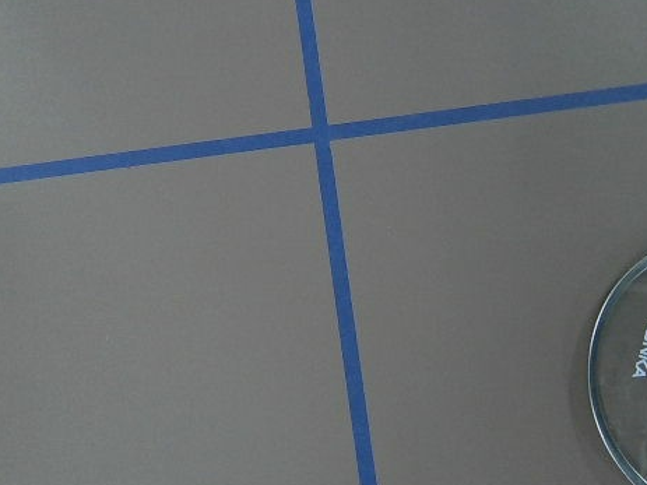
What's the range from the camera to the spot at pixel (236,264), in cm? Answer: Looks like 40.1 cm.
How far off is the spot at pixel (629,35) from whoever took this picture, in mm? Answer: It's about 414 mm away.
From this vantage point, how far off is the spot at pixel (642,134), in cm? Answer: Its depth is about 40.9 cm.
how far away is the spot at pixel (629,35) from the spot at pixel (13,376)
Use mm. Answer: The distance is about 440 mm.
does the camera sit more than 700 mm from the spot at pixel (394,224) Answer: Nope.
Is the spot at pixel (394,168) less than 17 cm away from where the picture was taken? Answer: Nope.
